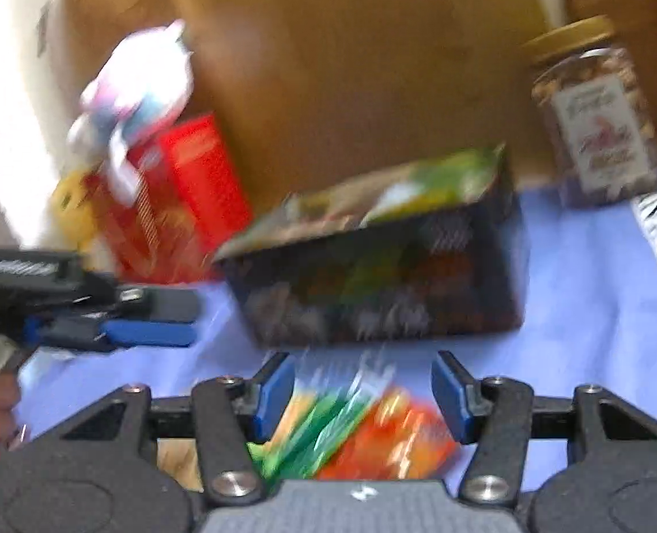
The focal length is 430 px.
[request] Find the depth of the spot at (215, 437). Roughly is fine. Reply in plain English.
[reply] The spot at (215, 437) sits 7 cm from the camera.
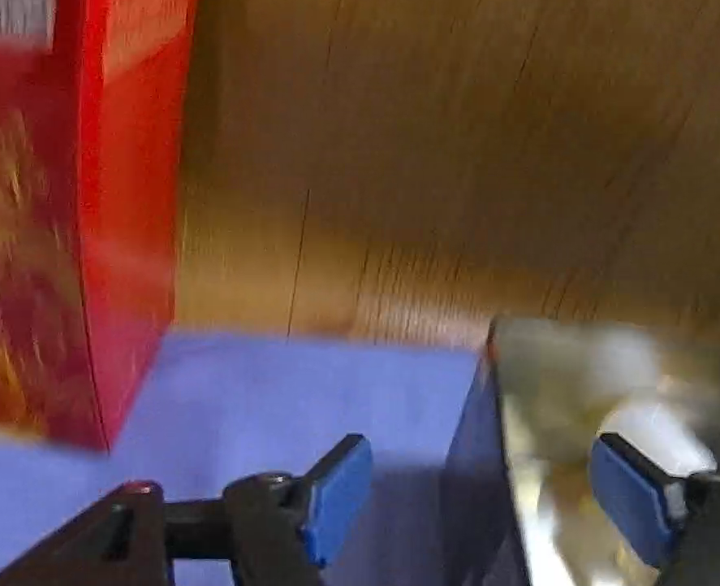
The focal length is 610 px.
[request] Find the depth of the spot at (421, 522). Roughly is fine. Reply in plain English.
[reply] The spot at (421, 522) sits 22 cm from the camera.
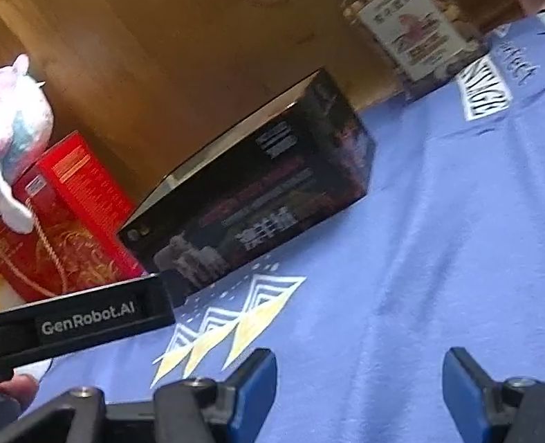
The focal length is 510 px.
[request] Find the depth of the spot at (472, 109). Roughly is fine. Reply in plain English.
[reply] The spot at (472, 109) sits 32 cm from the camera.
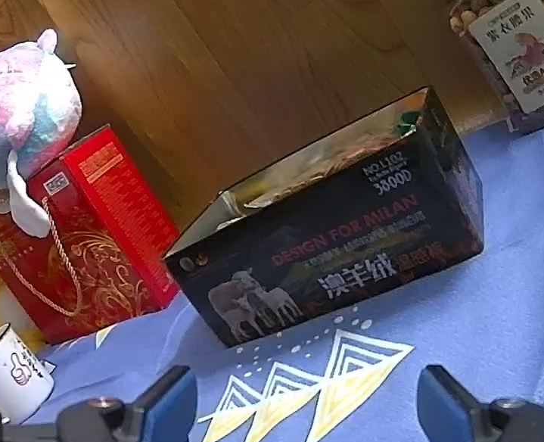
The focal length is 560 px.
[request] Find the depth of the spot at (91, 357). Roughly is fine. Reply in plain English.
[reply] The spot at (91, 357) sits 55 cm from the camera.
